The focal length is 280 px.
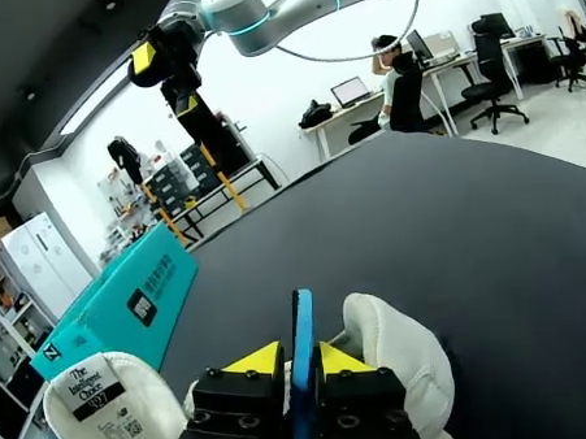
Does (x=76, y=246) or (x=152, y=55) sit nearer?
(x=152, y=55)

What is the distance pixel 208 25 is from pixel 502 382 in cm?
66.2

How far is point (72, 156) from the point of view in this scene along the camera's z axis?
111.90 inches

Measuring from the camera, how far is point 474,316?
0.180m

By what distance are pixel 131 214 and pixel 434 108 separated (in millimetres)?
3955

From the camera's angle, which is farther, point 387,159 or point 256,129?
point 256,129

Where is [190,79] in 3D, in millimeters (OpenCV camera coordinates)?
(-155, -214, 357)

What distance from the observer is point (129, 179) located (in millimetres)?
3025

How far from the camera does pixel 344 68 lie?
9.110 feet

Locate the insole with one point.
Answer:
[303,311]

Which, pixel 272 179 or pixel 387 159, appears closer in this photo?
pixel 387 159

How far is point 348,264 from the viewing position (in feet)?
1.140

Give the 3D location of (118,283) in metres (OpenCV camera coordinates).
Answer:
(-0.299, 0.104, 0.391)

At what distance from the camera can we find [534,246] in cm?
18.8

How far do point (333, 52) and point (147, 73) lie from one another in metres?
3.019

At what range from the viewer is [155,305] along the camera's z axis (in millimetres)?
449

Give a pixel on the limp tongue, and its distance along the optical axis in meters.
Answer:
[109,407], 0.097 meters

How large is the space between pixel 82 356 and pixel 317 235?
44.9 cm

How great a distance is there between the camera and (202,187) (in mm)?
2773
